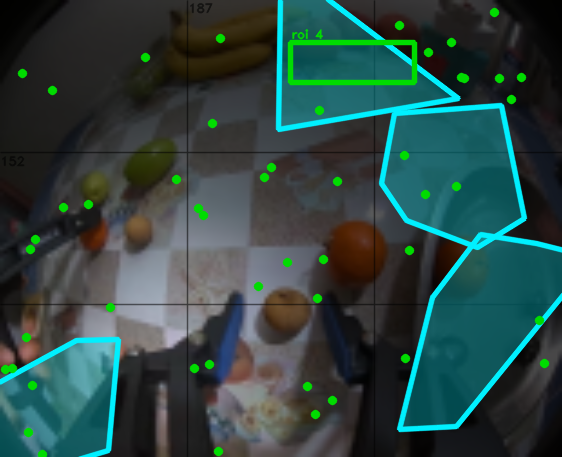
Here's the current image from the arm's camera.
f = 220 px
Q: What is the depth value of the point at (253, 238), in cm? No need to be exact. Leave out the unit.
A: 15
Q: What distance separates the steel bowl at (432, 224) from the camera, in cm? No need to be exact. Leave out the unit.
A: 10
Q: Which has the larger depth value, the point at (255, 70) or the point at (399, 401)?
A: point at (255, 70)
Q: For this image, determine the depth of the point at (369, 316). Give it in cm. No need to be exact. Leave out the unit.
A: 12
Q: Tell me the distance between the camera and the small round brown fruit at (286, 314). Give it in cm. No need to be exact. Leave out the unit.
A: 11
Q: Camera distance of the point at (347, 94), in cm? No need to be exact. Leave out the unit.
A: 17
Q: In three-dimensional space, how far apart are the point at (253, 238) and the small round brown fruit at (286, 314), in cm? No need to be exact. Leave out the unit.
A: 6
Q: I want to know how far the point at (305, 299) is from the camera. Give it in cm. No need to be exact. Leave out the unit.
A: 11
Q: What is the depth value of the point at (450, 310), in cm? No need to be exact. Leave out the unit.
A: 11
